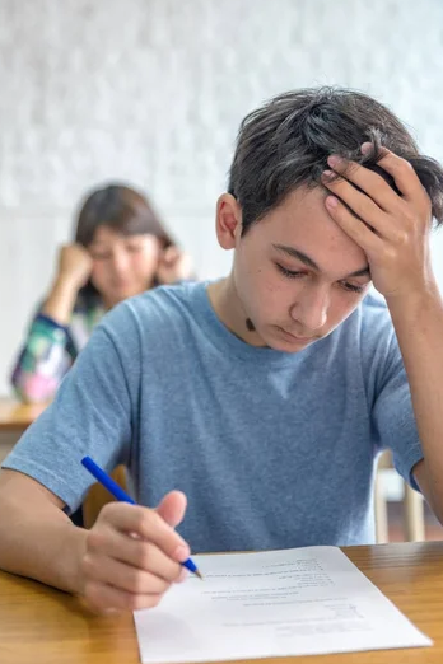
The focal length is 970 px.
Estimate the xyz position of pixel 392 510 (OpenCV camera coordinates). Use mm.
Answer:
(731, 763, 4170)

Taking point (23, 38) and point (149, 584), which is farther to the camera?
point (23, 38)

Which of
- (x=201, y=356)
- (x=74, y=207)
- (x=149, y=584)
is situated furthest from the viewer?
(x=74, y=207)

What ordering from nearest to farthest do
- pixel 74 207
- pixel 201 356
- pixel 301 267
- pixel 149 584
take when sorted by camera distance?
pixel 149 584 < pixel 301 267 < pixel 201 356 < pixel 74 207

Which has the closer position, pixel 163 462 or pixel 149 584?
pixel 149 584

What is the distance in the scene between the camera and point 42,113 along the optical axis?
4.12 metres

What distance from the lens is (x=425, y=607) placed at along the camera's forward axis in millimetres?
896

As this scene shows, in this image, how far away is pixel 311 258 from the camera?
1.11m

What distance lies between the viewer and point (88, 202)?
311cm

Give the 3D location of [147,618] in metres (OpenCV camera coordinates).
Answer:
(-0.07, 0.26, 0.87)

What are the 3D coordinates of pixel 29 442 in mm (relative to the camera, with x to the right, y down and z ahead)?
(-228, 131, 1164)

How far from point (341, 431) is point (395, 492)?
2.95m

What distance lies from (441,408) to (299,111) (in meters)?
0.40

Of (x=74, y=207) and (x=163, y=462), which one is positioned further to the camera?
(x=74, y=207)

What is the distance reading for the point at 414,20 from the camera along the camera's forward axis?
424 centimetres

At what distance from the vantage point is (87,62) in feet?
13.6

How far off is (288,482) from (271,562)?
10.9 inches

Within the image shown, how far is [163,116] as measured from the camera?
13.7 feet

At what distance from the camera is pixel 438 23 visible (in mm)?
4249

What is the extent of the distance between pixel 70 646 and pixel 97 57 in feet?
12.0

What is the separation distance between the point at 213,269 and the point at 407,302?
3.04 metres

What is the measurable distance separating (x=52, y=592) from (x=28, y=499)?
161 mm

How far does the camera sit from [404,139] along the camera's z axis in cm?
118
